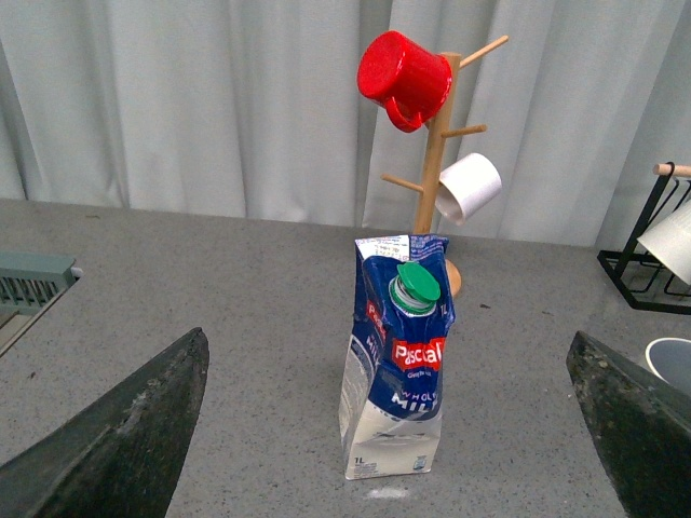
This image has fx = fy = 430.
**Question:** How would the gripper need to translate, in its own coordinates, for its tips to touch the red mug?
A. 4.4 centimeters to the right; 2.0 centimeters up; 35.7 centimeters forward
B. 4.4 centimeters to the left; 2.0 centimeters up; 35.7 centimeters forward
**Answer:** A. 4.4 centimeters to the right; 2.0 centimeters up; 35.7 centimeters forward

